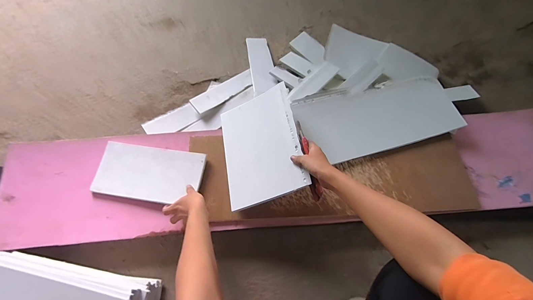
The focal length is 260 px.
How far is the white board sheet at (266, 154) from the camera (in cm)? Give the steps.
Edges: (246, 102), (271, 200)
True span ≈ 24.1 cm
Span in the image = sqrt((271 - 246)^2 + (200 - 102)^2) = 101 px
Depth = focal length * true span / span in the image = 260 * 24.1 / 101 = 62.0 cm
